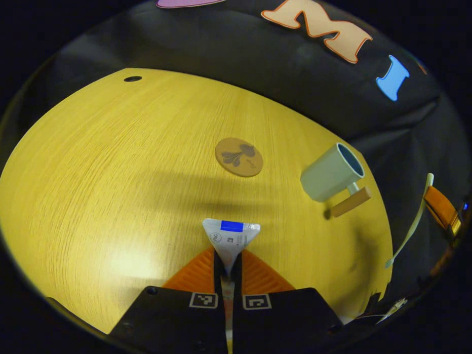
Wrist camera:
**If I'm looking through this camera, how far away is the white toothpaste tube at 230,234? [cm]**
Estimated at 13 cm.

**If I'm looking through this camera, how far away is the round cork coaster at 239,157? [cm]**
Estimated at 27 cm.

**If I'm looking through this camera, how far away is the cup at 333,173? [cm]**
Estimated at 22 cm.

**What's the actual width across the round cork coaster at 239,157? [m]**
That'd be about 0.09 m.

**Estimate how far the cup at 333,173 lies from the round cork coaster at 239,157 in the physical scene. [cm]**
I get 16 cm.

